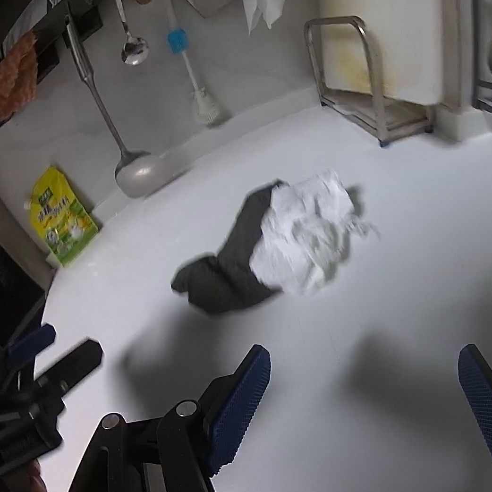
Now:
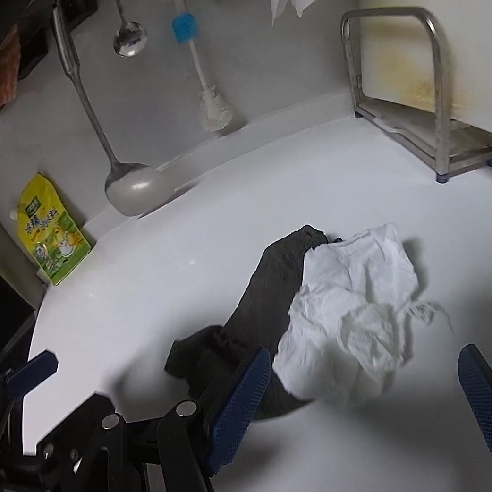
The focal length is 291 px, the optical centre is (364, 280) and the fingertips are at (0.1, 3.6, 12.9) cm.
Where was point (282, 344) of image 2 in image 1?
[256, 249]
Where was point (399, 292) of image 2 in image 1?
[339, 213]
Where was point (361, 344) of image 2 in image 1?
[307, 238]
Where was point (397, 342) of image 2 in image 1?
[336, 244]
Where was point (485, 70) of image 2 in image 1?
[400, 55]
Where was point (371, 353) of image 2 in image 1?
[313, 245]
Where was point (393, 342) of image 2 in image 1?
[332, 242]
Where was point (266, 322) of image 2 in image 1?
[245, 245]
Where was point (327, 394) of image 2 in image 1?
[288, 284]
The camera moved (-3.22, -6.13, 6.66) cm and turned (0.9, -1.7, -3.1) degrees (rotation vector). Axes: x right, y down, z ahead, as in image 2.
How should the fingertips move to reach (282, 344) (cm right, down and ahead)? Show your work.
In image 1: (256, 249)
Lens distortion: small
With the camera's turn undone = (256, 249) rotated by (-0.9, 1.7, 3.1) degrees = (268, 248)
Parallax in y = 248 - 344 = -96 px
Pixels from centre = 248 - 280 = -32 px
Depth = (focal length * move down - pixels from centre * move ahead) / parallax = (291 * (-6.13) - (-32) * 6.66) / (-96) = (-1783.83 - (-213.12)) / (-96) = -1570.71 / (-96) = 16.4 cm
Right of the camera: about -4.8 cm
Down from the camera: about 3.8 cm
From the fingertips = (right, down, depth) - fingertips = (-4.8, 3.8, 16.4) - (0.1, 3.6, 12.9) = (-4.9, 0.2, 3.5) cm
Between the fingers? no
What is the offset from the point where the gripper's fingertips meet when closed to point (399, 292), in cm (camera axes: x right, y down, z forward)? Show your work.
In image 1: (339, 213)
Lens distortion: small
With the camera's turn undone = (339, 213) rotated by (-0.9, 1.7, 3.1) degrees = (351, 217)
Parallax in y = 217 - 292 = -75 px
Pixels from centre = 217 - 280 = -63 px
Depth = (focal length * move down - pixels from centre * move ahead) / parallax = (291 * (-6.13) - (-63) * 6.66) / (-75) = (-1783.83 - (-419.58)) / (-75) = -1364.25 / (-75) = 18.2 cm
Right of the camera = (x - centre x) * depth / focal length = (399 - 364) * 18.2 / 291 = 2.2 cm
Down from the camera = (y - centre y) * depth / focal length = (292 - 280) * 18.2 / 291 = 0.8 cm
From the fingertips = (right, down, depth) - fingertips = (2.2, 0.8, 18.2) - (0.1, 3.6, 12.9) = (2.1, -2.8, 5.3) cm
Between the fingers? no
